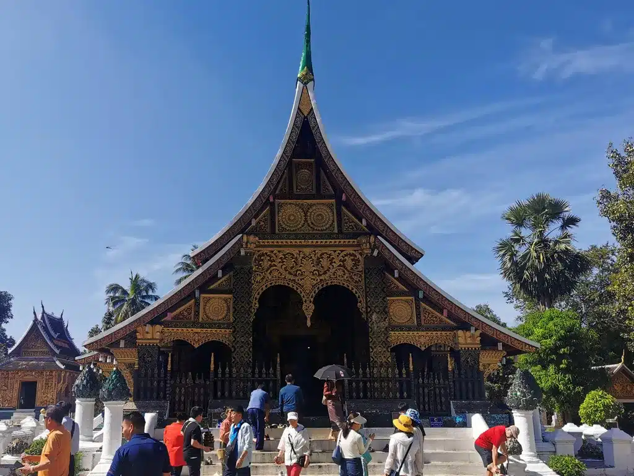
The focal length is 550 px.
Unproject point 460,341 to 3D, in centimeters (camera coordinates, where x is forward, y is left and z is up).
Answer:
(1126, -293, -212)

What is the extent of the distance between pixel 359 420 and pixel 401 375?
6644 millimetres

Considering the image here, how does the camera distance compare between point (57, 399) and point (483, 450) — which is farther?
point (57, 399)

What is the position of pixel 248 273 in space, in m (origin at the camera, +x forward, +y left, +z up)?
(11.63, 1.44, -0.74)

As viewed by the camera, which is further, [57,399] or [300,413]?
[57,399]

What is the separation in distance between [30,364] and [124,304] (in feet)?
26.6

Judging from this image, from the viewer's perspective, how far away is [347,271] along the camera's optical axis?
11.9 m

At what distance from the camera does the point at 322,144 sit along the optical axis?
460 inches

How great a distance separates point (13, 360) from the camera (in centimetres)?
3888

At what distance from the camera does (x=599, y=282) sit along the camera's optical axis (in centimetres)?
3338

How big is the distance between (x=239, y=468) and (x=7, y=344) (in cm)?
6552

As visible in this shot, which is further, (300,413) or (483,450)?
(300,413)

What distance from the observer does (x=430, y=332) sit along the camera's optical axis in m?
11.4

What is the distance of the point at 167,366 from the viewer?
11.6 m

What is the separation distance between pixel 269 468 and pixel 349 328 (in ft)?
21.3

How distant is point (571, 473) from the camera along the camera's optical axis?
9.48 meters

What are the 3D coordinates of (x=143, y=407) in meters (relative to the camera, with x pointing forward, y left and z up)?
(10.22, 3.21, -3.14)

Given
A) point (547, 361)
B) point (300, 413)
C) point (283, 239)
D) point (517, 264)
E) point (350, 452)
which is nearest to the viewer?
point (350, 452)

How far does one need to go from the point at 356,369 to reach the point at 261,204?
16.0ft

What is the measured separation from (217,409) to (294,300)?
4.94m

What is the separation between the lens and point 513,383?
30.8 feet

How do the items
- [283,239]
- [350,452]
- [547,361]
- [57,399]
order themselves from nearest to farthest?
[350,452], [283,239], [547,361], [57,399]

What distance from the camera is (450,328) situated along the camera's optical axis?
11375 mm
